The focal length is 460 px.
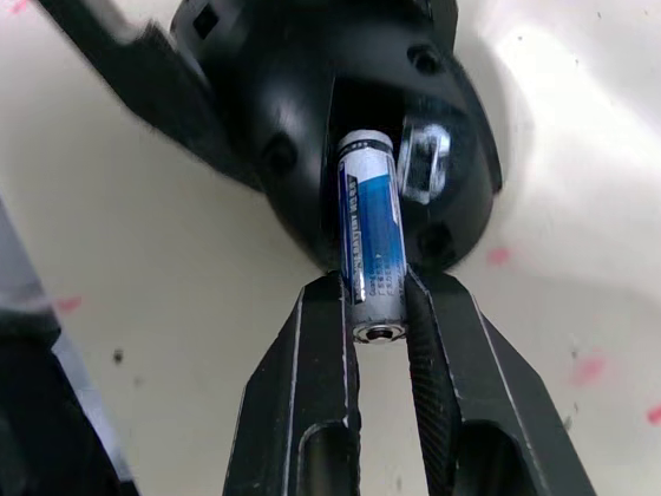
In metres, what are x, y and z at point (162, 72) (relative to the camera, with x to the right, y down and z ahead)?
(-0.040, -0.042, 0.112)

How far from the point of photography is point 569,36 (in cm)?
13.3

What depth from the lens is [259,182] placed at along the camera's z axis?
0.415 ft

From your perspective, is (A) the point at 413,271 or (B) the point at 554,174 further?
(B) the point at 554,174

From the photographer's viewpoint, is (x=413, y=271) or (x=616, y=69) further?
(x=616, y=69)

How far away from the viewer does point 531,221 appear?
12.8 centimetres

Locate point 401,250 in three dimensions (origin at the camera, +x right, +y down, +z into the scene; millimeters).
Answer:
(15, 1, 97)

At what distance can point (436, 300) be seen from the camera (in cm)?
7.8

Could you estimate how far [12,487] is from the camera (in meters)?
0.263

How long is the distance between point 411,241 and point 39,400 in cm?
28.5

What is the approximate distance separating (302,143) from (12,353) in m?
0.291

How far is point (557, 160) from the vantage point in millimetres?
129

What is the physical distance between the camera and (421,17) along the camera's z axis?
116 millimetres

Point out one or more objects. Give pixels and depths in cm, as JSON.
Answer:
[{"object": "battery", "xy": [370, 221], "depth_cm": 9.8}]

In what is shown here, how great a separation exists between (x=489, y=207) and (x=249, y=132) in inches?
2.55

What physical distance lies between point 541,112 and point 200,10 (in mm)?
99

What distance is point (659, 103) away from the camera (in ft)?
0.414

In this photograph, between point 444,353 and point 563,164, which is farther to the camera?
point 563,164
